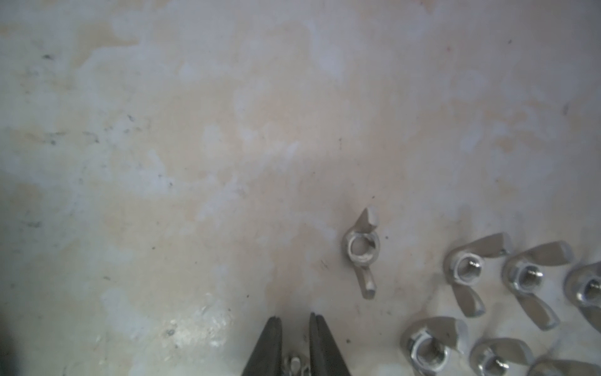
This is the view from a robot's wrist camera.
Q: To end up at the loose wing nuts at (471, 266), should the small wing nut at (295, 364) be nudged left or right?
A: right
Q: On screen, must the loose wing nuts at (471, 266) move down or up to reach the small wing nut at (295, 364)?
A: down
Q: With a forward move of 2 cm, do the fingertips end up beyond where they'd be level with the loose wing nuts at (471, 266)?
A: yes
